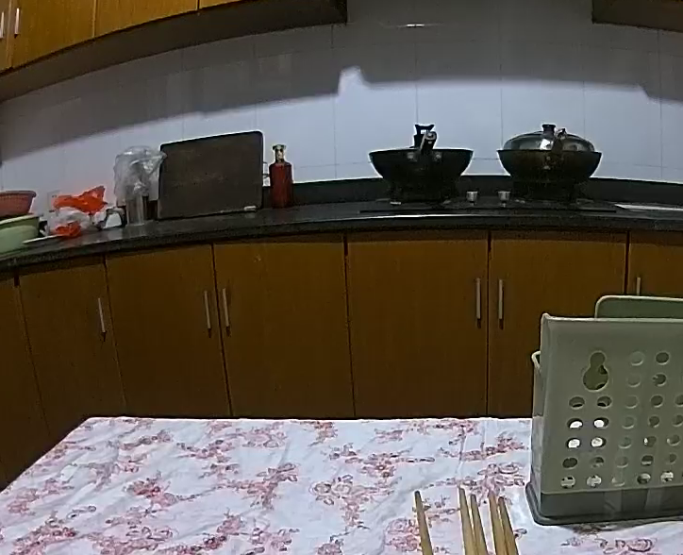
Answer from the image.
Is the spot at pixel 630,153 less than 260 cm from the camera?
Yes.
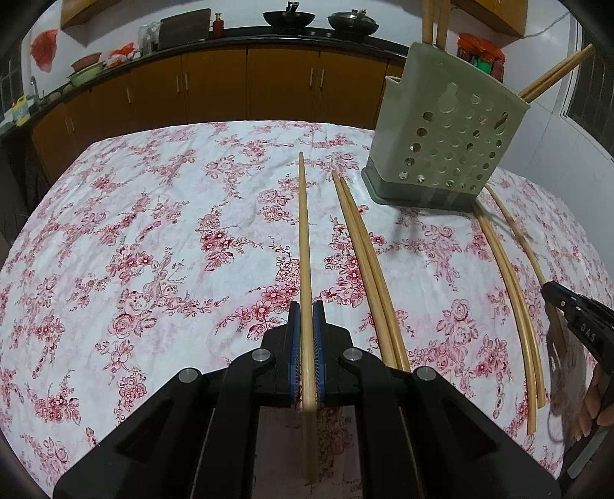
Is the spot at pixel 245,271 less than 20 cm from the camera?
Yes.
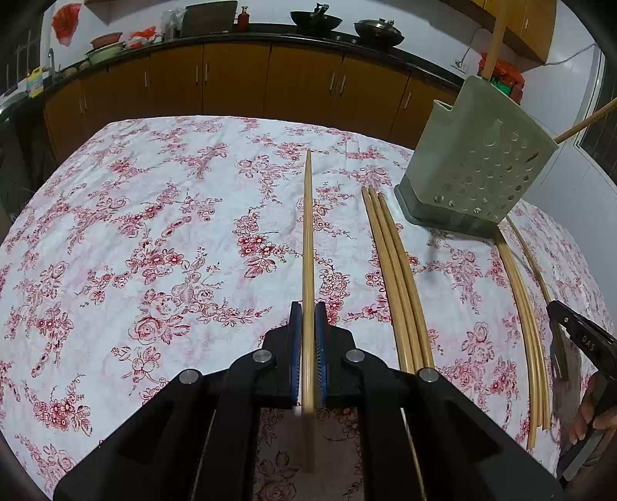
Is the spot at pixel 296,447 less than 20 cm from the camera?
Yes.
